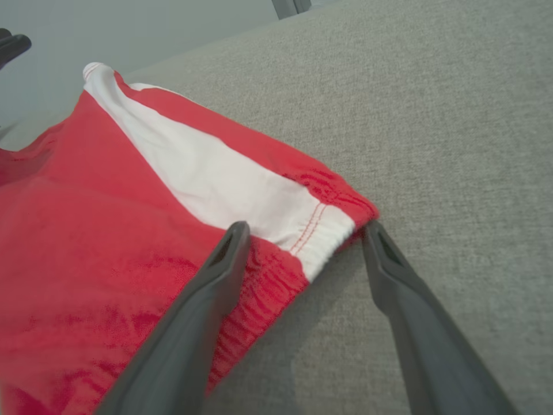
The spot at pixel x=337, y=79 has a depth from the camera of 15.8 cm.
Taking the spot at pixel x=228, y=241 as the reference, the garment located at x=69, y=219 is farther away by 6.7 cm.
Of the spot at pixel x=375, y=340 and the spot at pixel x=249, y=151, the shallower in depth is the spot at pixel x=375, y=340.
